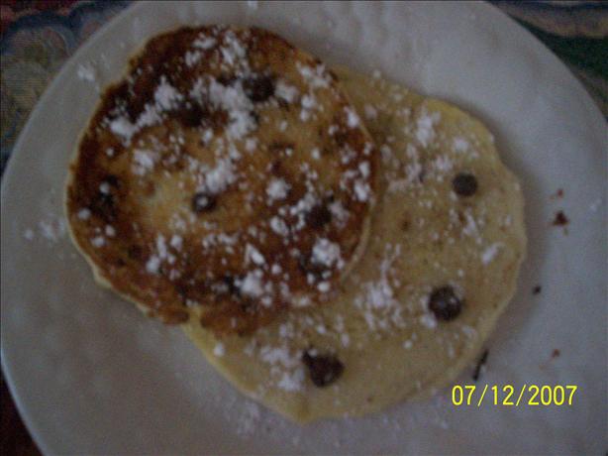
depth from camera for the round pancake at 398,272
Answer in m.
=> 0.289m
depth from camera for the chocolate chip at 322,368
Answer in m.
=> 0.279m
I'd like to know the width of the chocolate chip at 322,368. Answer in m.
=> 0.014m
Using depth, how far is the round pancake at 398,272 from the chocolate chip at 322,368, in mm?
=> 42mm
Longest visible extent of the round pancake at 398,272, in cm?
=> 11.8cm
